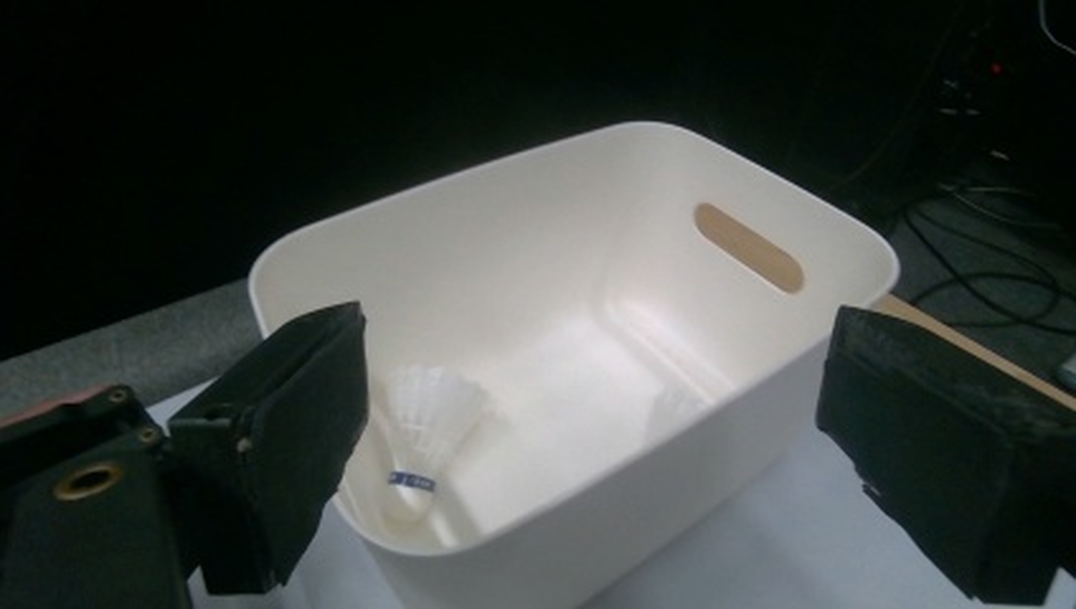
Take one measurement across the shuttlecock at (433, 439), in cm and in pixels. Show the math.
Physical span ≈ 8.5 cm
Edge pixels: (432, 499), (436, 370)
Span in the image = sqrt((436 - 432)^2 + (499 - 370)^2) = 129 px
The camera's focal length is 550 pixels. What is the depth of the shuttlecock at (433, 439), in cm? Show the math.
Distance from the camera = focal length * physical span / span in the image = 550 * 8.5 / 129 = 36.2 cm
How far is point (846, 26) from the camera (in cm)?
114.8
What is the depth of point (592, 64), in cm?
136.2
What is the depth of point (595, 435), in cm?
34.9
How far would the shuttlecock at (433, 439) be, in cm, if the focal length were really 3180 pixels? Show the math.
Distance from the camera = focal length * physical span / span in the image = 3180 * 8.5 / 129 = 209.5 cm
